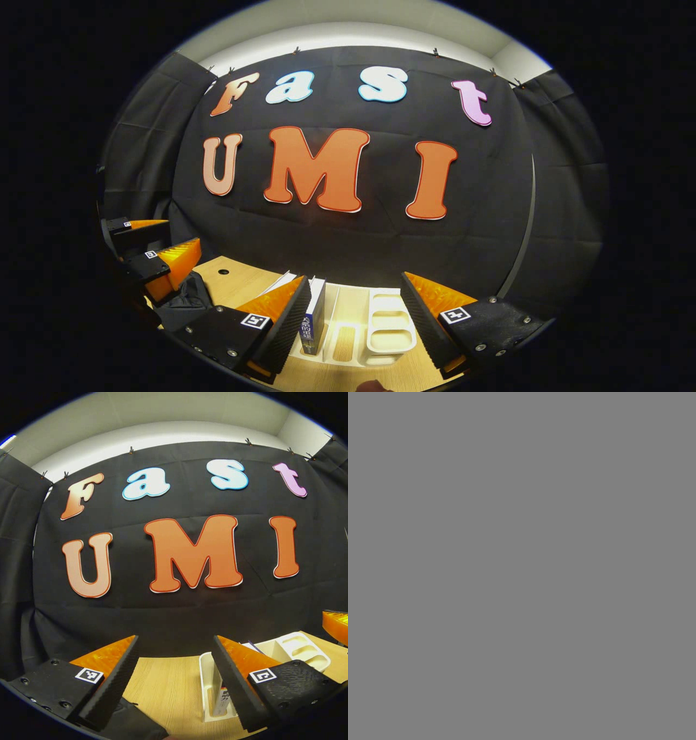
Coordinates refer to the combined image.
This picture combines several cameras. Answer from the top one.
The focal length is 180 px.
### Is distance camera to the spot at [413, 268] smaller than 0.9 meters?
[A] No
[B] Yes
B

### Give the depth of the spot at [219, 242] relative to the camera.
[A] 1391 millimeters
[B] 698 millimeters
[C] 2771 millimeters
B

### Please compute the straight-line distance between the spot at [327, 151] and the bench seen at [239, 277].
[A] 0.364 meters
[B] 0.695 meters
B

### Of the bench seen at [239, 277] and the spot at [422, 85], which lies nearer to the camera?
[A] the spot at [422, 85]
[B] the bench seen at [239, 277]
A

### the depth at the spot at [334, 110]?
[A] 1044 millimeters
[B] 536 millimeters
B

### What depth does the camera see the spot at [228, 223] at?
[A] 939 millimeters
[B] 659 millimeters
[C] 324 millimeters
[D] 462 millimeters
B

